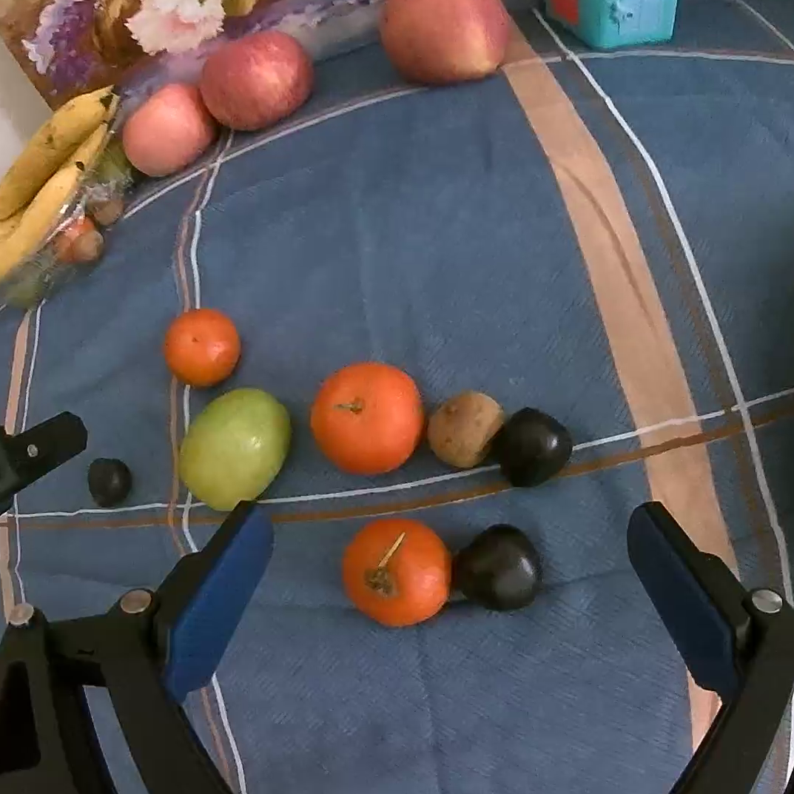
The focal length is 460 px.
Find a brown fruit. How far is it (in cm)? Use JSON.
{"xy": [463, 427], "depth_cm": 14.9}
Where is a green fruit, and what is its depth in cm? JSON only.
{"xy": [233, 451], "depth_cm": 15.4}
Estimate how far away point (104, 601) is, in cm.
17.5
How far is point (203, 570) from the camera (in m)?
0.076
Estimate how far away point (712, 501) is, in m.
0.140
